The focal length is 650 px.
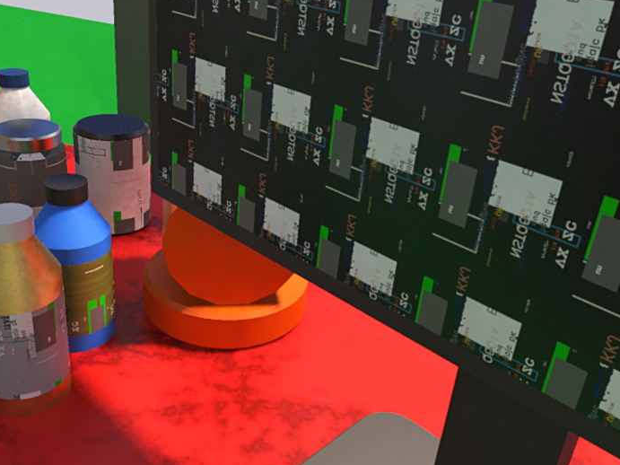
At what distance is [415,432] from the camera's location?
0.444m

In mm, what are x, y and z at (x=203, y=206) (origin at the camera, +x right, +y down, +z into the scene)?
(-67, -16, 404)

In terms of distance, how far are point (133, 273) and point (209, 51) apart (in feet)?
1.002

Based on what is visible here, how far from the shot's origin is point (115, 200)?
2.114 ft

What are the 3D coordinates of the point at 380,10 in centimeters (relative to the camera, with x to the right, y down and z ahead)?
(3.0, -9.4, 27.5)

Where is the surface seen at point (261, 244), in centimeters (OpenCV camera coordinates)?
(-2.8, 0.7, 37.5)

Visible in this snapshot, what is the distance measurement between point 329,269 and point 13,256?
0.652 feet

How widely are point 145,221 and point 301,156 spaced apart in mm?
389

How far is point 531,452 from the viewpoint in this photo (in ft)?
0.979

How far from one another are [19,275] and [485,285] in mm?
278

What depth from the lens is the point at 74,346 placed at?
49.5 cm

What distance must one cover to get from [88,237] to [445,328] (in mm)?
279

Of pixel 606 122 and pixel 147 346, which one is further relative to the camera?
pixel 147 346

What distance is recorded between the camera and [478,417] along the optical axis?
1.029 ft

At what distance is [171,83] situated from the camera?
39.0 centimetres

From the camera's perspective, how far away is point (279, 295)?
1.748 ft

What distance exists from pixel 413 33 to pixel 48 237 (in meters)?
0.308

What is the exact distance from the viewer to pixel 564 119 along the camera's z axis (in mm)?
235

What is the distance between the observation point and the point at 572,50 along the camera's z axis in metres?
0.227
